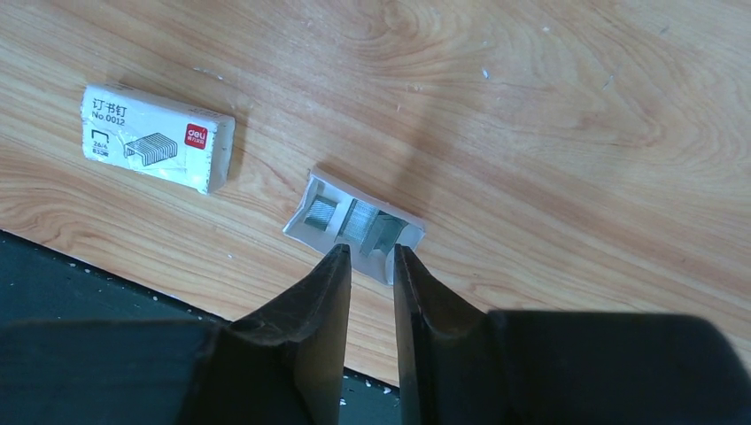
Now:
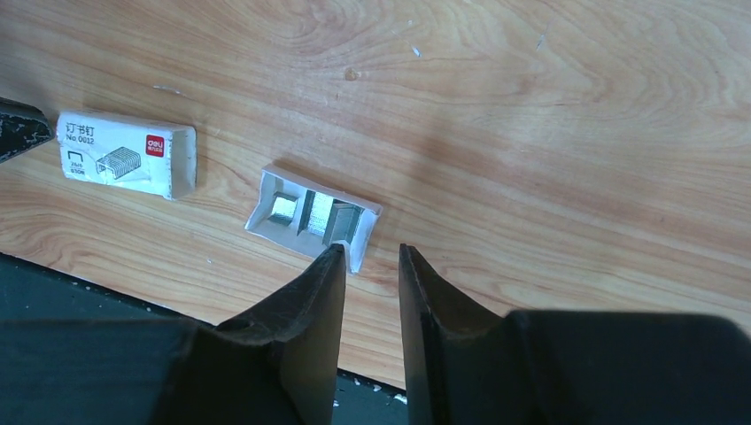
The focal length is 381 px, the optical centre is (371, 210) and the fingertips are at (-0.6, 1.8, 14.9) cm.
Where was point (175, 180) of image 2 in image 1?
[212, 173]
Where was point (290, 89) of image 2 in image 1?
[346, 92]
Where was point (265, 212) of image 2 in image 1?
[302, 215]
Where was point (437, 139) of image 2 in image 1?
[490, 162]
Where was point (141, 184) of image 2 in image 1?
[174, 174]
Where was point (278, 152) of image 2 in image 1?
[323, 155]
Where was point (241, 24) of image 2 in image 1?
[303, 16]
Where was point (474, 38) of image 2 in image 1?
[545, 69]
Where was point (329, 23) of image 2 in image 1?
[399, 30]
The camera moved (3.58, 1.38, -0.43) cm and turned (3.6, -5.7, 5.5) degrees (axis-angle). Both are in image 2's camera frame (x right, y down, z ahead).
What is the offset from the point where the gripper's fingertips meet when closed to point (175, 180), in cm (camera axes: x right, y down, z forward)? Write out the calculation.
Same point in image 1: (212, 173)
Lens distortion: small
Corrected for the turn = (212, 173) rotated by (-3.6, 5.7, -5.5) degrees = (254, 211)
Disparity in x = 254 - 175 = 79 px
Pixels from centre = 254 - 371 = -117 px
Depth = (focal length * move right - pixels from centre * move ahead) / disparity = (381 * 3.58 - (-117) * (-0.43)) / 79 = (1363.98 - 50.31) / 79 = 1313.67 / 79 = 16.6 cm
Right of the camera = (x - centre x) * depth / focal length = (175 - 371) * 16.6 / 381 = -8.5 cm
Down from the camera = (y - centre y) * depth / focal length = (180 - 210) * 16.6 / 381 = -1.3 cm
Offset = (right, down, depth) - fingertips = (-8.5, -1.3, 16.6) - (-0.6, 1.8, 14.9) = (-7.9, -3.1, 1.7) cm
Between the fingers? no
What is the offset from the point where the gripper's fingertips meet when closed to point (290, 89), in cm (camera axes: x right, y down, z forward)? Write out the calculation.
Same point in image 1: (346, 92)
Lens distortion: small
Corrected for the turn = (346, 92) rotated by (-3.6, 5.7, -5.5) degrees = (374, 119)
Disparity in x = 374 - 290 = 84 px
Pixels from centre = 374 - 371 = 3 px
Depth = (focal length * move right - pixels from centre * move ahead) / disparity = (381 * 3.58 - 3 * (-0.43)) / 84 = (1363.98 - (-1.29)) / 84 = 1365.27 / 84 = 16.3 cm
Right of the camera = (x - centre x) * depth / focal length = (290 - 371) * 16.3 / 381 = -3.5 cm
Down from the camera = (y - centre y) * depth / focal length = (89 - 210) * 16.3 / 381 = -5.2 cm
Offset = (right, down, depth) - fingertips = (-3.5, -5.2, 16.3) - (-0.6, 1.8, 14.9) = (-2.9, -7.0, 1.4) cm
Between the fingers? no
